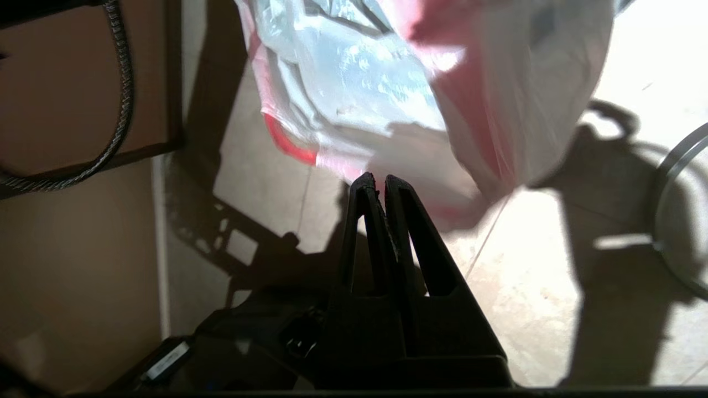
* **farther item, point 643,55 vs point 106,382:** point 106,382
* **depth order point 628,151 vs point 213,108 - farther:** point 213,108
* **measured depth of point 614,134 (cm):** 40.7
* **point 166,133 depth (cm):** 68.6
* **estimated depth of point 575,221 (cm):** 45.7
